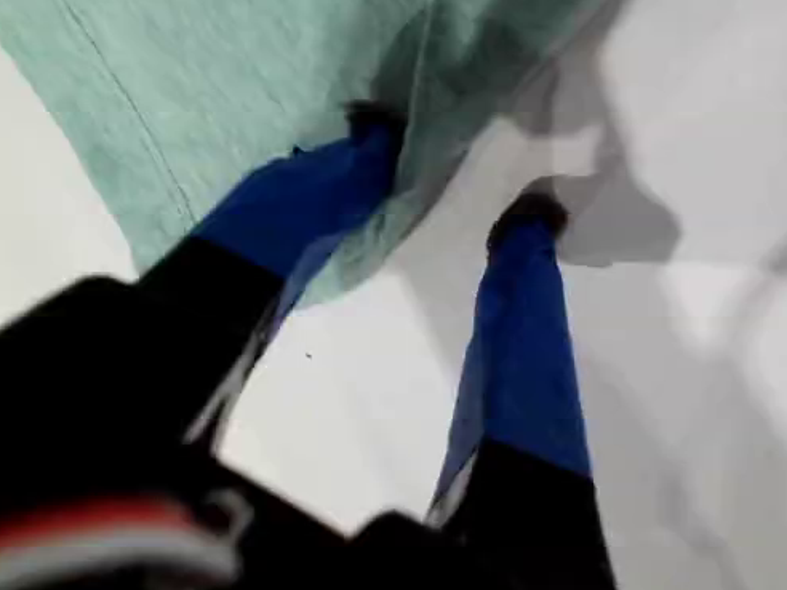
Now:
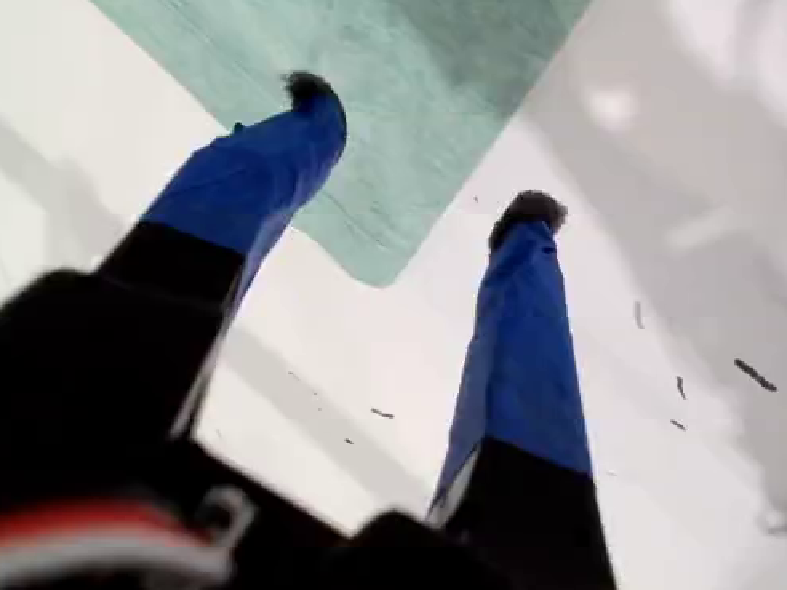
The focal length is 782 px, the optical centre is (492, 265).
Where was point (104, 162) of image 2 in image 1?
out of view
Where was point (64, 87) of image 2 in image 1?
out of view
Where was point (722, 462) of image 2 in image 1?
out of view
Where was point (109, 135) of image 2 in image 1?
out of view
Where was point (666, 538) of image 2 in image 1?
out of view
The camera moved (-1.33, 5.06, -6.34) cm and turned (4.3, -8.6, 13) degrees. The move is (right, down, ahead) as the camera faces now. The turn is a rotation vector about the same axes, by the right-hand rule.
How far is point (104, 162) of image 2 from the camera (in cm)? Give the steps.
Match in image 1: out of view, so can't triangulate
Estimated depth ≈ 30.6 cm
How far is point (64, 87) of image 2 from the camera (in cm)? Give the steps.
Match in image 1: out of view, so can't triangulate
Estimated depth ≈ 29.2 cm
